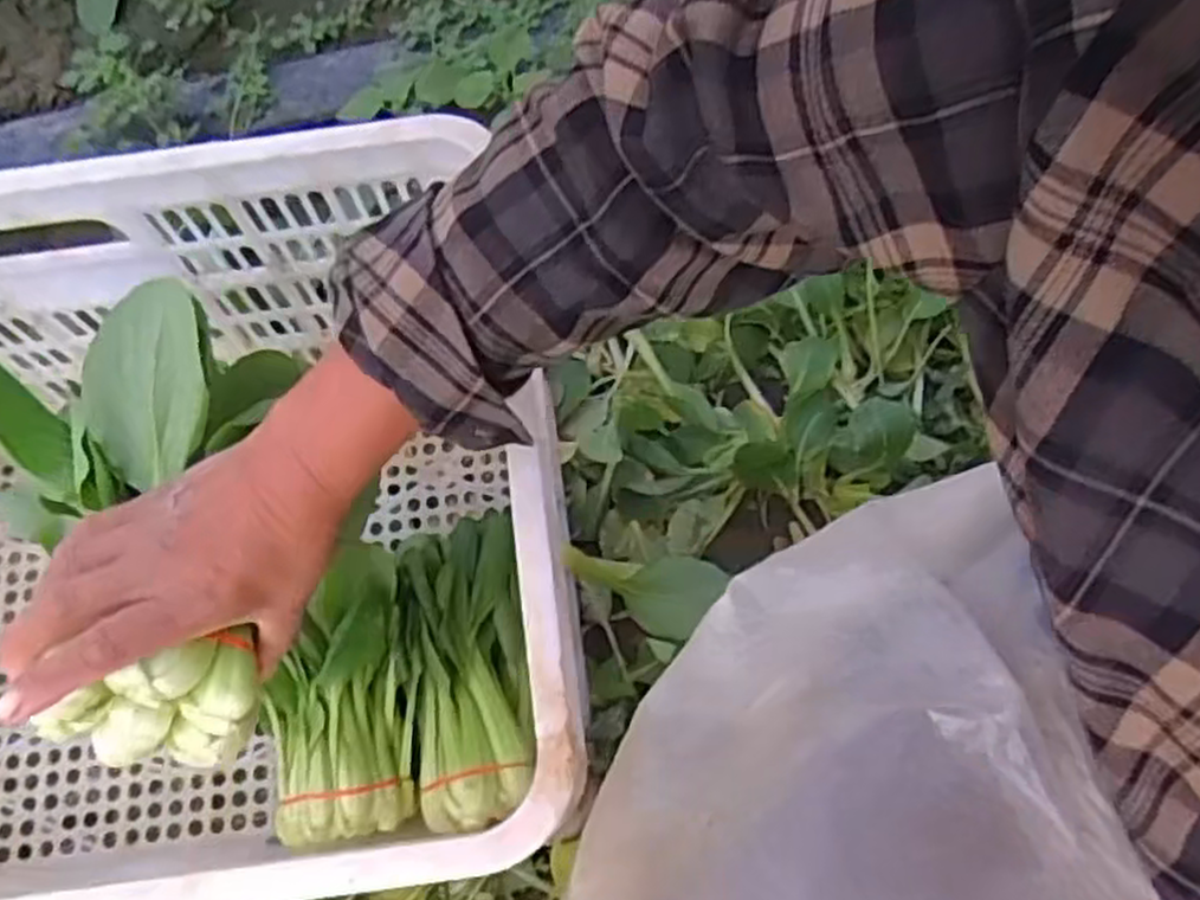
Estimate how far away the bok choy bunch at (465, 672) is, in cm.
68.2
